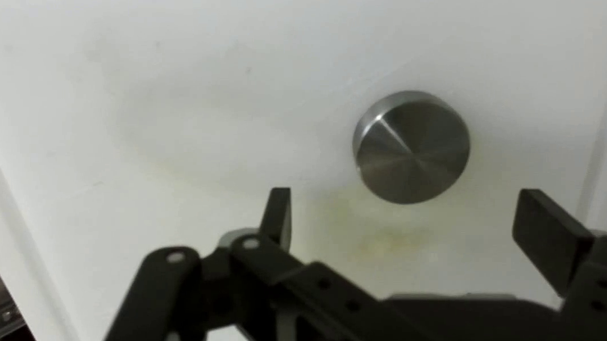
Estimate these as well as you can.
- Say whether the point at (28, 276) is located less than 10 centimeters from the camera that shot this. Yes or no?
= no
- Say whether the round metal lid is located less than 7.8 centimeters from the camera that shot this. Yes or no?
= no
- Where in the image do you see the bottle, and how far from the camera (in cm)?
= no bottle in this image
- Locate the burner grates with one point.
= no burner grates visible
